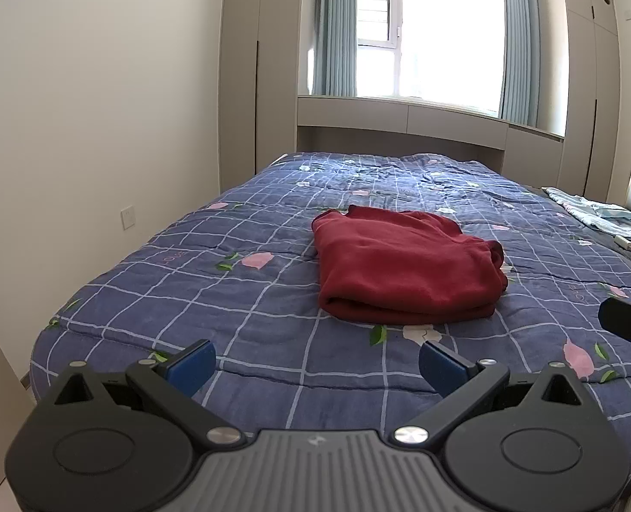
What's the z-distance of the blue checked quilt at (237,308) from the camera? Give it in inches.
12.8 in

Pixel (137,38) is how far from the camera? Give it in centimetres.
103.2 cm

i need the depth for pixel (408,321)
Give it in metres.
0.304 m

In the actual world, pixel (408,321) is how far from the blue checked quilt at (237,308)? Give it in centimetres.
17.6 cm

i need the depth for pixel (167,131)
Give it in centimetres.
146.6 cm

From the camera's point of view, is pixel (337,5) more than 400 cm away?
no

